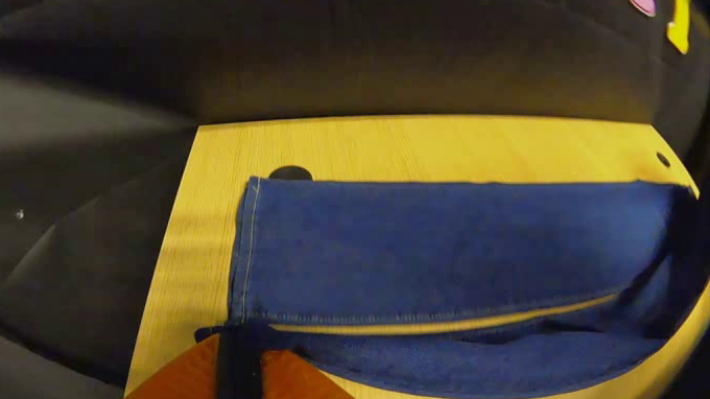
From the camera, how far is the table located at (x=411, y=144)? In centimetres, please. 44.4 cm
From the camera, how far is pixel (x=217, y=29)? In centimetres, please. 27.2 cm
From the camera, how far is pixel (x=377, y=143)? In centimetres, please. 44.2 cm
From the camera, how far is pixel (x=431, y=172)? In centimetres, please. 40.9 cm
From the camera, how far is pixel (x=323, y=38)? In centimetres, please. 31.5 cm
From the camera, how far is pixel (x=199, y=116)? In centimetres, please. 41.4 cm
